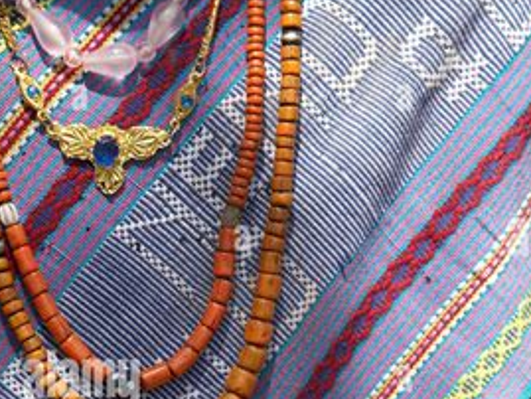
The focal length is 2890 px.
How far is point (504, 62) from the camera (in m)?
1.189
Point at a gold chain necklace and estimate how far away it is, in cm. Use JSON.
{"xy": [113, 135], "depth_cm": 116.2}
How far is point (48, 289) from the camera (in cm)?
116.5
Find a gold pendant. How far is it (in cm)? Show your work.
Location: (107, 149)
Edge pixels: (54, 139), (164, 147)
Size in pixels = √((164 - 54)² + (147 - 139)²) = 110 px
Actual size ≈ 4.5 cm
Distance = focal length × actual size / size in pixels = 2890 × 4.5 / 110 = 118.2 cm
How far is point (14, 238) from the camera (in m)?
1.159
